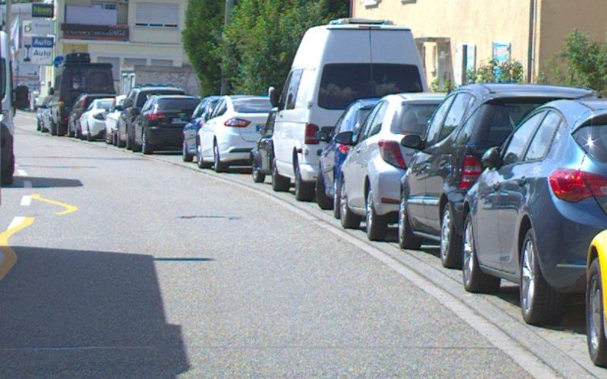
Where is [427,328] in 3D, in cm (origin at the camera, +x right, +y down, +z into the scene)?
(81, 90, 1707)

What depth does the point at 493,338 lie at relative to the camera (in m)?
16.6

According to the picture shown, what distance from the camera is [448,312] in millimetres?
18459

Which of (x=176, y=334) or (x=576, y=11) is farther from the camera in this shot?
(x=576, y=11)

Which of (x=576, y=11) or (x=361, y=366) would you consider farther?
(x=576, y=11)

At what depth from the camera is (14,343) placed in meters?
16.1

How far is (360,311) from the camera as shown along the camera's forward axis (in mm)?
18446

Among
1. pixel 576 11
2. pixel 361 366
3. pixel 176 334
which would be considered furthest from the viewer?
pixel 576 11

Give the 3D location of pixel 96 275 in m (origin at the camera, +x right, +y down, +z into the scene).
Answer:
(-1.71, 0.70, 21.71)

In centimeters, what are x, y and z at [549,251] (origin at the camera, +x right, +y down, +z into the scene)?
(159, 40, 1695)

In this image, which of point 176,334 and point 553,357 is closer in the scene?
point 553,357

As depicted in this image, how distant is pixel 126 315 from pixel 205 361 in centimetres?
302

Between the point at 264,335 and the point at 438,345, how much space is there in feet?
3.95

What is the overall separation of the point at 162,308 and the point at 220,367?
3.95 m

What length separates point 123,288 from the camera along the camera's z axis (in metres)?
20.0

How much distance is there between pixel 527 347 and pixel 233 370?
2.41 m

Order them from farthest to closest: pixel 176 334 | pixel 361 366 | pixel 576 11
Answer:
1. pixel 576 11
2. pixel 176 334
3. pixel 361 366

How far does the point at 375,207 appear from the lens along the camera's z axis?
92.8 ft

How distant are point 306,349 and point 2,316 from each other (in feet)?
9.39

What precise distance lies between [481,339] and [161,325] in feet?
7.36

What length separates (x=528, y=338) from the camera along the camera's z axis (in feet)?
54.2

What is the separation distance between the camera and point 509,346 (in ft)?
52.4

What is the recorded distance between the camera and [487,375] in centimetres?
1434
